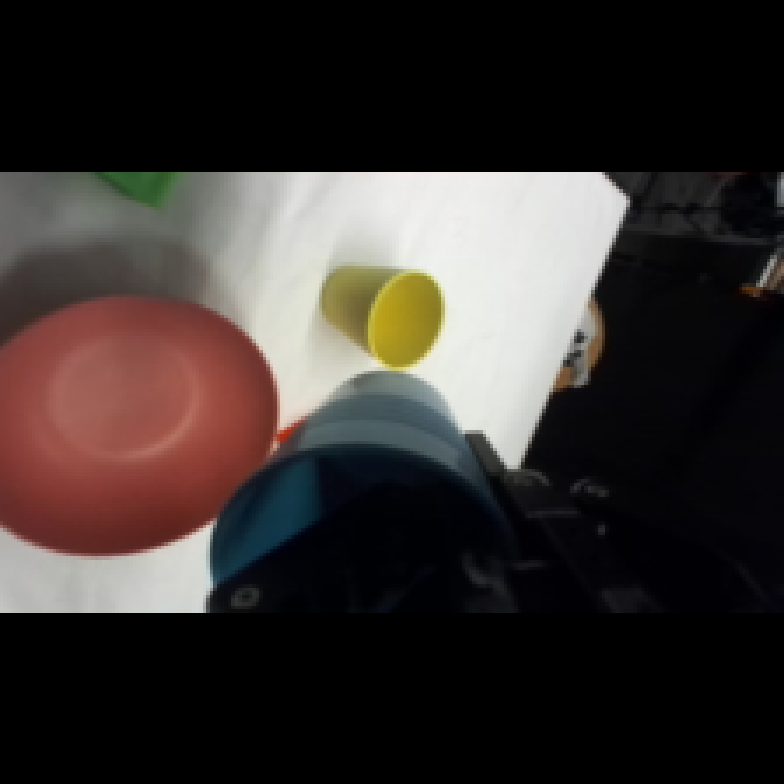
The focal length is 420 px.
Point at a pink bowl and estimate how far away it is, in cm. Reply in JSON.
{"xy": [127, 421], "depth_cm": 30.3}
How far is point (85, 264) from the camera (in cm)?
25.9
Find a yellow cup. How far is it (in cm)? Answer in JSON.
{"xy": [397, 316], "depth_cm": 38.8}
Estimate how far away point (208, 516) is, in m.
0.310
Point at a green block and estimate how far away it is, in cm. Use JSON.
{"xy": [152, 190], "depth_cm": 22.4}
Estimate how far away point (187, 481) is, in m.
0.320
